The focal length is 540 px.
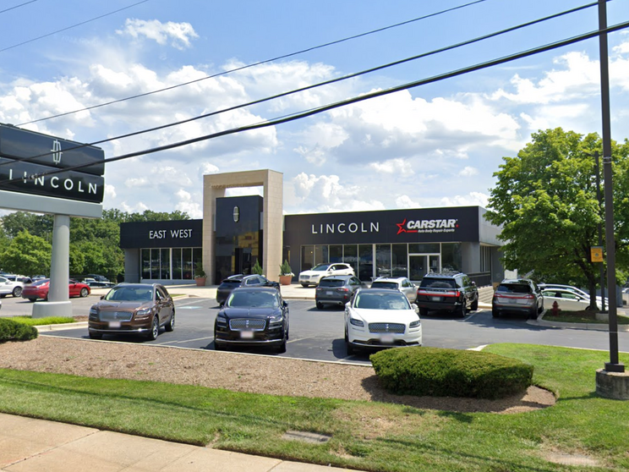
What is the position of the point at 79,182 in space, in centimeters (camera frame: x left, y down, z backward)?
(902, -206, -2070)

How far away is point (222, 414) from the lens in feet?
23.6

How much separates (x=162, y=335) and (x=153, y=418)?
928 cm

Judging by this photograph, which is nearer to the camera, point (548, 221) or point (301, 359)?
point (301, 359)

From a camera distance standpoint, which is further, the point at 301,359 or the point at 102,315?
the point at 102,315

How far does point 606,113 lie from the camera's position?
8.66m

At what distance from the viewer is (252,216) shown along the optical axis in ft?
132

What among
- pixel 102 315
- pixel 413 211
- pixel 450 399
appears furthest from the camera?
pixel 413 211

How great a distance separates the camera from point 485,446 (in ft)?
19.3

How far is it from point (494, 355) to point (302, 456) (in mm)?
4299

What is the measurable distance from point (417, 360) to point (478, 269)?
31697mm

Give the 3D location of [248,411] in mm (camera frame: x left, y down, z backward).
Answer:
(887, 2378, -7277)

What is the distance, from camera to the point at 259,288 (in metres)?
14.4

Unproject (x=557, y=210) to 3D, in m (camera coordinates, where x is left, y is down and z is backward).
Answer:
(-9.29, -0.98, -20.44)

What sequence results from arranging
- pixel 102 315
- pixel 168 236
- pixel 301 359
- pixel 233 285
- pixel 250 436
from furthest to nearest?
pixel 168 236 → pixel 233 285 → pixel 102 315 → pixel 301 359 → pixel 250 436

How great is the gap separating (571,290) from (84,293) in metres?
29.7

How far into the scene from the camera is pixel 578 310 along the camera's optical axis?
81.3ft

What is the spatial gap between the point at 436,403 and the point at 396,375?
0.71m

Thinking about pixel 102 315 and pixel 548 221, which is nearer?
pixel 102 315

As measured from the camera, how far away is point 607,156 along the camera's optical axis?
8456mm

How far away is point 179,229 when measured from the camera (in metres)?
44.7

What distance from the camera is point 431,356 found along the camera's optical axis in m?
8.43

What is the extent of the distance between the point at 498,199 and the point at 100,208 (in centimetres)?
1707
